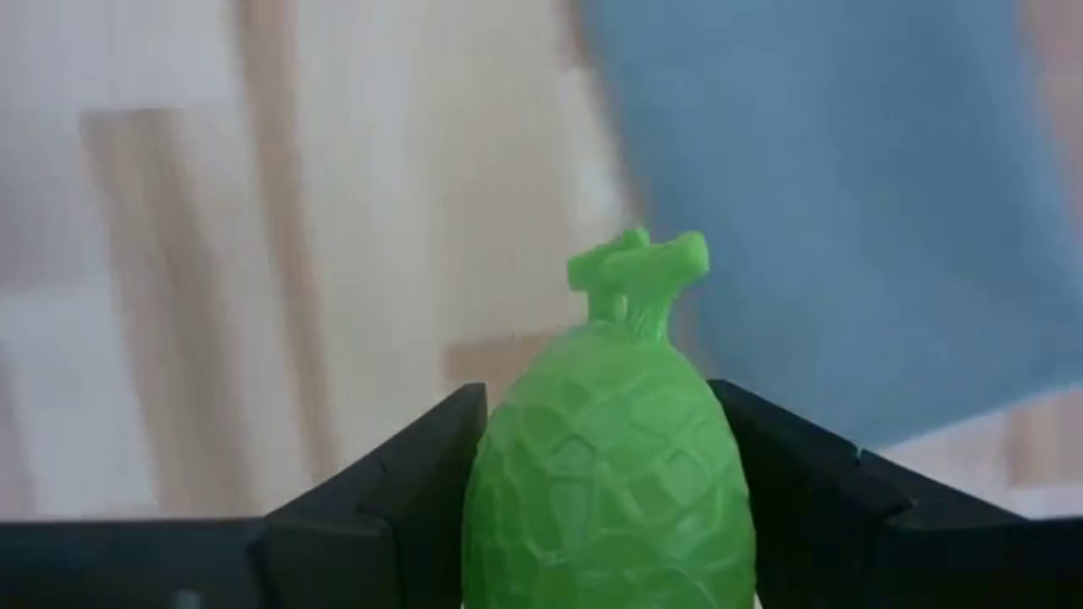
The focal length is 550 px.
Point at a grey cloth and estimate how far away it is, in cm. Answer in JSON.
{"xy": [830, 119], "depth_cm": 13.8}
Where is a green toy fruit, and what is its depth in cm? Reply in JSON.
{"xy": [606, 526], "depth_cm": 6.7}
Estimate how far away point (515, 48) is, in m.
0.148
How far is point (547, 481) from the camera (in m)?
0.071
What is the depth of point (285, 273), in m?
0.151
